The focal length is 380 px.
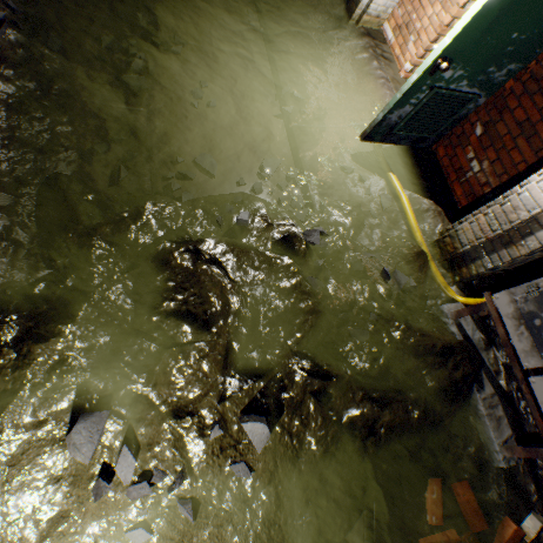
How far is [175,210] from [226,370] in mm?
1374

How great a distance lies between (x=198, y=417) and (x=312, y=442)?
2.87 ft

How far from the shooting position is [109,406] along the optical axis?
246 centimetres

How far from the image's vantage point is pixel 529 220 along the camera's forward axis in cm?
314

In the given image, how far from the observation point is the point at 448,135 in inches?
166

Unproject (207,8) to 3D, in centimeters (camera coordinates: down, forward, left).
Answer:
(-352, 464, 86)

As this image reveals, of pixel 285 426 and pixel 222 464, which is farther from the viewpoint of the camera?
pixel 285 426

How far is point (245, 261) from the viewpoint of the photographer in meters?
3.08

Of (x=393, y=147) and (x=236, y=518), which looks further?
(x=393, y=147)

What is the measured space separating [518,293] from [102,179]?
3522 millimetres

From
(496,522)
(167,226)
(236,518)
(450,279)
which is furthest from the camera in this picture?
(450,279)

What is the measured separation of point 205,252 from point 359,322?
1504 millimetres

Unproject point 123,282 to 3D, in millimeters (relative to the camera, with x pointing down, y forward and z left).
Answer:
(75, 2833, 1129)

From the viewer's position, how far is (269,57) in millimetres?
4713

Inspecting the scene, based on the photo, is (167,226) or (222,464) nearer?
(222,464)

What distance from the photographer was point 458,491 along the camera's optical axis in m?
3.29

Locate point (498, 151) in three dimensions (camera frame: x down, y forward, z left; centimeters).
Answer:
(-121, 376, -225)

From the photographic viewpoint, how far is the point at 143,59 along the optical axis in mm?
3785

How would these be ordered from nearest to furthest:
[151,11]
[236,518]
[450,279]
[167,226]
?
[236,518] < [167,226] < [450,279] < [151,11]

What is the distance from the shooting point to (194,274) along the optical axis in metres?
2.72

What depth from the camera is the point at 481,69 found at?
3346mm

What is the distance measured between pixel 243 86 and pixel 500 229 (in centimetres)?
316

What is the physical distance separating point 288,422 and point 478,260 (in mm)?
2295
